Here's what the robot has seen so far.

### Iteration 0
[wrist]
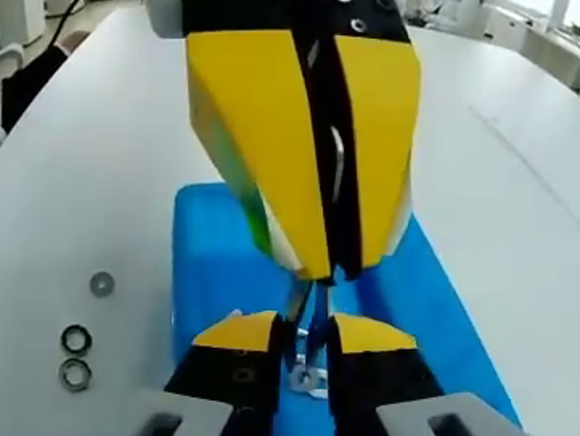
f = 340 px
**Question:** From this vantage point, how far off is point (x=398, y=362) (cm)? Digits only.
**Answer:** 7.9

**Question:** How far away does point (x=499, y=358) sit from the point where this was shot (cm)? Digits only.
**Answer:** 17.1


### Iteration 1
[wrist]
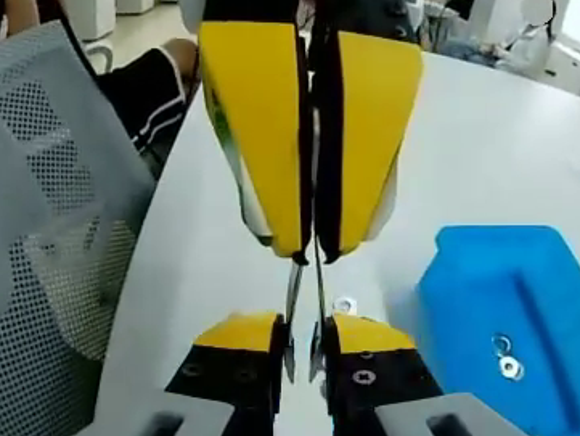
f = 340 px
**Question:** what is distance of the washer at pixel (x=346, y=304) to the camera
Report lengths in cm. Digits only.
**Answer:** 22.0

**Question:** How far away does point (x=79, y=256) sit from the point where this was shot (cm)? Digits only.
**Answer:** 21.9

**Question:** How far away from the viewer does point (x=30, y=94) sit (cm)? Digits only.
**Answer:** 17.2

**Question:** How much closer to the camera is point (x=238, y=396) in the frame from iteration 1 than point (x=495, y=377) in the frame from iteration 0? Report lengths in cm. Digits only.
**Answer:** 4.1

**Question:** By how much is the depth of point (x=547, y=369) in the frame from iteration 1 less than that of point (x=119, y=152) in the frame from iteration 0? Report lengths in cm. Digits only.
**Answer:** 8.2

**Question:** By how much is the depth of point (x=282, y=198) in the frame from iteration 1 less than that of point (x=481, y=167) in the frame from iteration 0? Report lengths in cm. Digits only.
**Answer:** 24.1

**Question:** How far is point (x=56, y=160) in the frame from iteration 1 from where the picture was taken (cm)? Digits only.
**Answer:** 20.7

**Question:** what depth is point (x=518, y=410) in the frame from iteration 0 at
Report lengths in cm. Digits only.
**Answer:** 14.4

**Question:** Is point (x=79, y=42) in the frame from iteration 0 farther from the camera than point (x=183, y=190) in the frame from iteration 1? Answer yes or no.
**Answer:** yes

